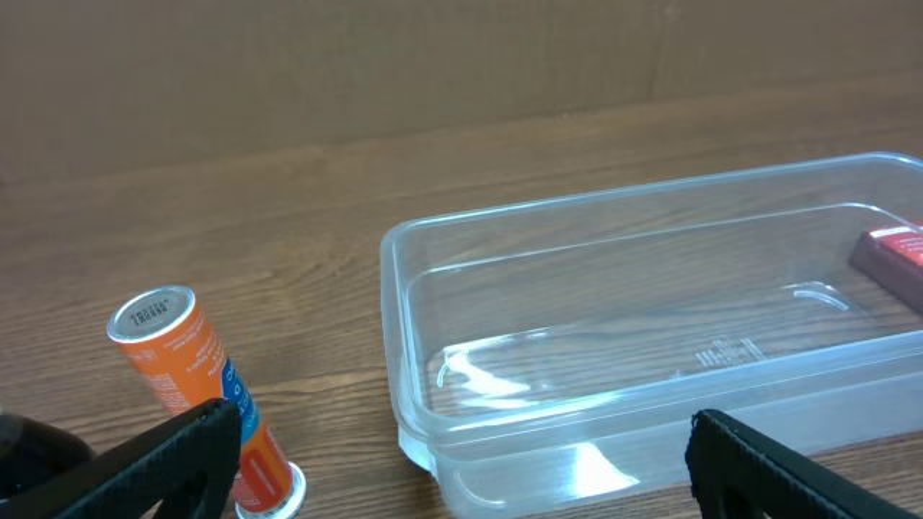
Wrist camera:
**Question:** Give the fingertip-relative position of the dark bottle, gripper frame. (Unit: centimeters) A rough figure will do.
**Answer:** left: 17 cm, down: 8 cm, forward: 7 cm

